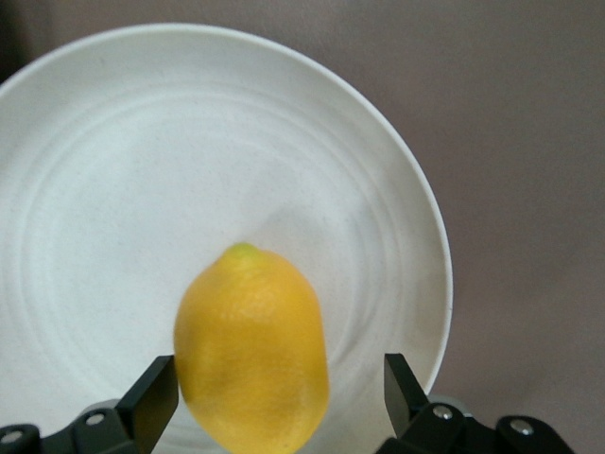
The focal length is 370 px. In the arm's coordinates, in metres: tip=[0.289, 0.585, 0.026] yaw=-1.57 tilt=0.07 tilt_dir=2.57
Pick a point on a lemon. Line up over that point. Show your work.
Lemon: at (251, 360)
Going straight down, the gripper lands at: (280, 361)
Gap right in the picture ≈ -0.008 m
Gap up in the picture ≈ 0.015 m
Picture right, in the arm's axes = (cos(yaw), sin(yaw)) = (cos(-1.57), sin(-1.57)) = (0.001, -1.000)
Picture up, in the arm's axes = (-sin(yaw), cos(yaw)) = (1.000, 0.001)
Move = gap right × picture right + gap up × picture up = -0.008 × (0.001, -1.000) + 0.015 × (1.000, 0.001) = (0.015, 0.008) m
New position = tip + move = (0.289, 0.585) + (0.015, 0.008) = (0.304, 0.593) m
Distance to move = √(0.015² + 0.008²) = 0.017 m
Lined up before the move (within 0.02 m)? 0.017 < 0.02, so yes
